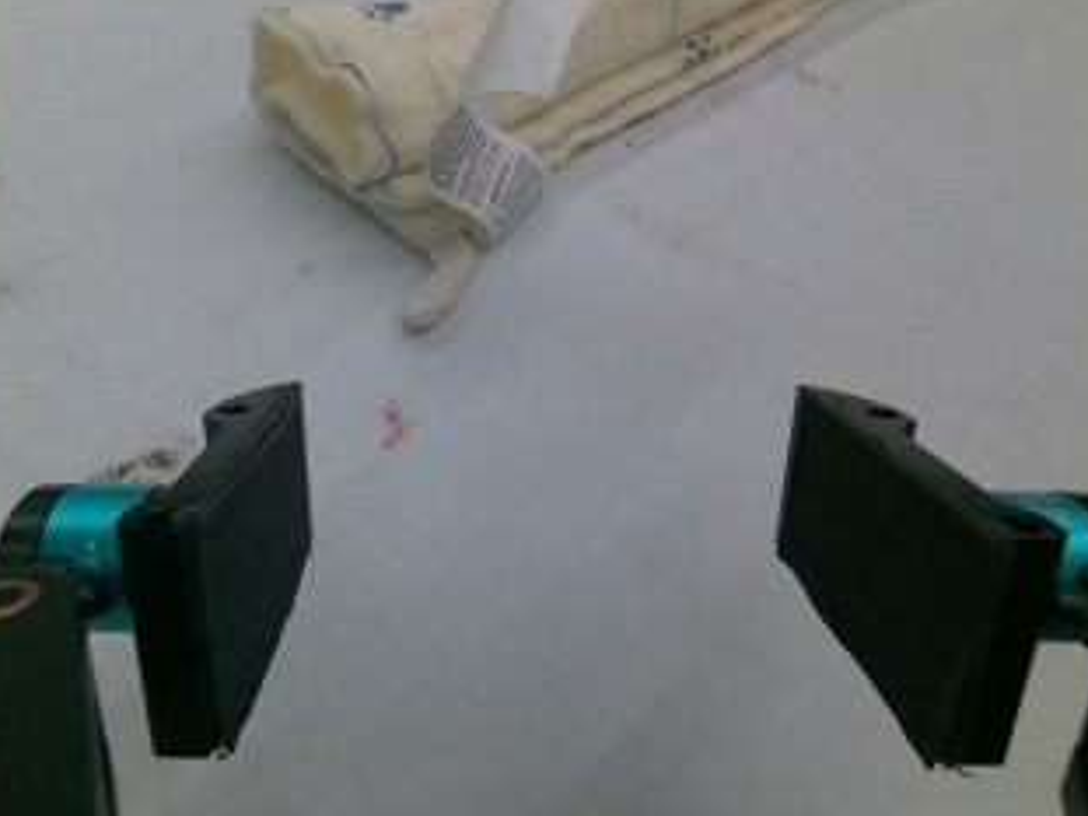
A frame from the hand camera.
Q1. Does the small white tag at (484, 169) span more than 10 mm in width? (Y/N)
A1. Y

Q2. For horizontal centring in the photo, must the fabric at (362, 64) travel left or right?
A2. Right

